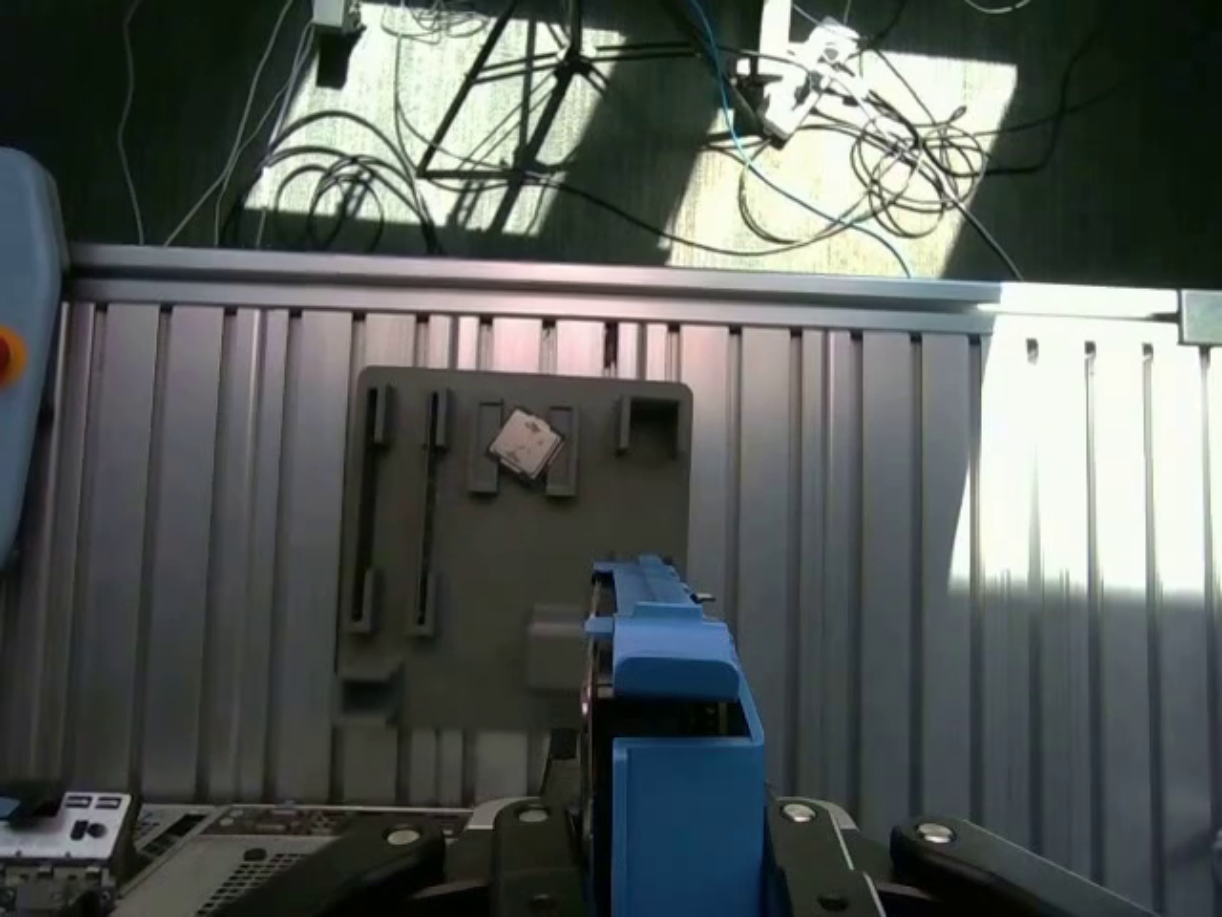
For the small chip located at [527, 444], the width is 35 millimetres.
